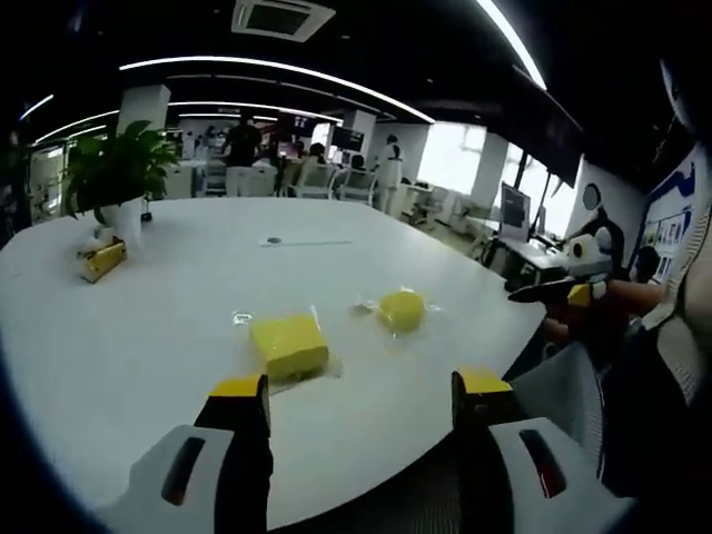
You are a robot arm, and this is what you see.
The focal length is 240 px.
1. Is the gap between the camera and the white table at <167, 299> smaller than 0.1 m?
No.
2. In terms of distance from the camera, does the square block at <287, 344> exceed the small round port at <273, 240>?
No.
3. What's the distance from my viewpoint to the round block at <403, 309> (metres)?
0.390 m.
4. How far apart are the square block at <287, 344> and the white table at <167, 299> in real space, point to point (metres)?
0.257 m.
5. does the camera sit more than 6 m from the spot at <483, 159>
No.
